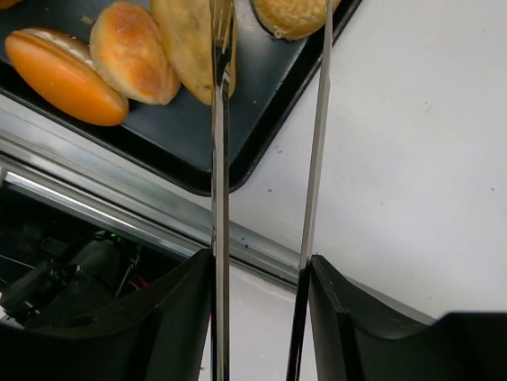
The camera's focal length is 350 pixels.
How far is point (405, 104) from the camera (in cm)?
31.6
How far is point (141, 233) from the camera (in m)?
0.333
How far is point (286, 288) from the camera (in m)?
0.385
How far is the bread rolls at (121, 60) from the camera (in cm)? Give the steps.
Physical span ≈ 4.5 cm
Endpoints: (97, 71), (161, 45)
Span in the image = √((161 − 97)² + (71 − 45)²) = 69 px
Depth = focal length × physical span ÷ span in the image = 350 × 4.5 ÷ 69 = 22.8 cm
